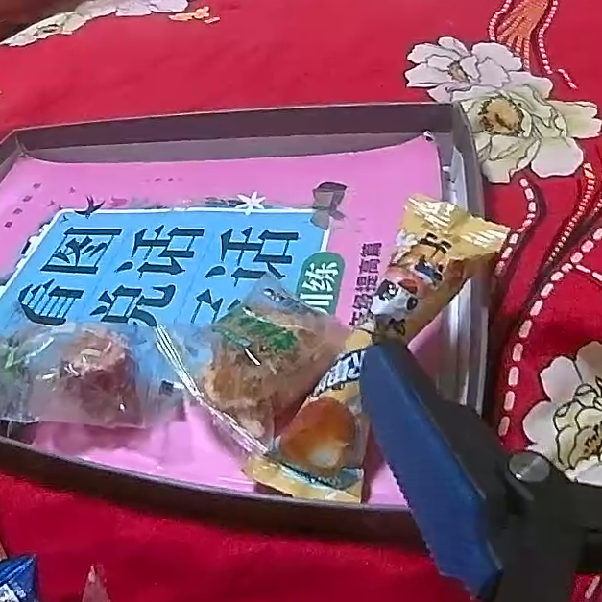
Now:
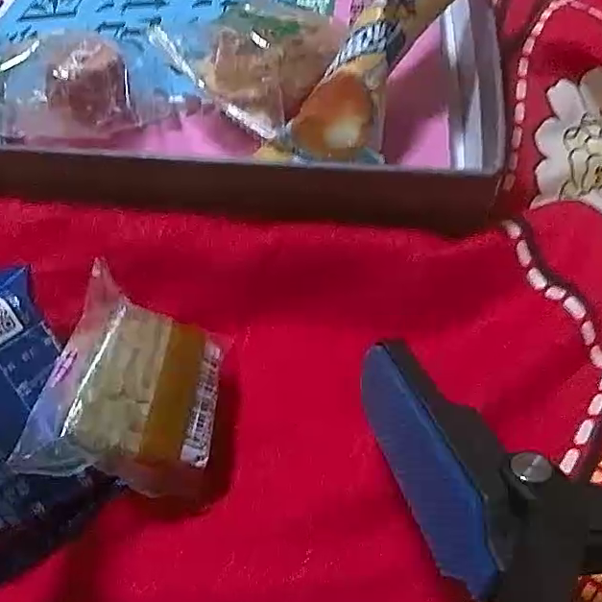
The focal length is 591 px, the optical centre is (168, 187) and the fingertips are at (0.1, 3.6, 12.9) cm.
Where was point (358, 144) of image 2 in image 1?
[339, 465]
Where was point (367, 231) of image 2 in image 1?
[341, 547]
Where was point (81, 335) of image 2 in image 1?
out of view
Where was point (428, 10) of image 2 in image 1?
[421, 321]
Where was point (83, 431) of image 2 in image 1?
out of view
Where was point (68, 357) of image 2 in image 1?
out of view
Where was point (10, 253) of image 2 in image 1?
[21, 531]
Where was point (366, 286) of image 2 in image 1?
[334, 594]
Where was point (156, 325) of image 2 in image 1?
out of view
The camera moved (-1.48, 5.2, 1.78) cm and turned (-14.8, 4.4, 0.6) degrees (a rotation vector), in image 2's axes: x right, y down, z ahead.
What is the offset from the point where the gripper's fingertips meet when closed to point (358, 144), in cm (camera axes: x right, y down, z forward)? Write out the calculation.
Match in image 1: (339, 465)
Lens distortion: too large to triangulate
Depth by eye: about 16.4 cm
Right of the camera: about 5.5 cm
Down from the camera: about -1.2 cm
From the fingertips = (right, down, depth) - fingertips = (5.5, -1.2, 16.4) - (0.1, 3.6, 12.9) = (5.4, -4.8, 3.5) cm
If I closed now, would that point be between the fingertips? no
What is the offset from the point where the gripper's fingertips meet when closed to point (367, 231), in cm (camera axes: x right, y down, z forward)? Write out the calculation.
Match in image 1: (341, 547)
Lens distortion: too large to triangulate
Depth by eye: about 15.2 cm
Right of the camera: about 5.3 cm
Down from the camera: about 1.2 cm
From the fingertips = (right, down, depth) - fingertips = (5.3, 1.2, 15.2) - (0.1, 3.6, 12.9) = (5.2, -2.4, 2.3) cm
If I closed now, would that point be between the fingertips? no
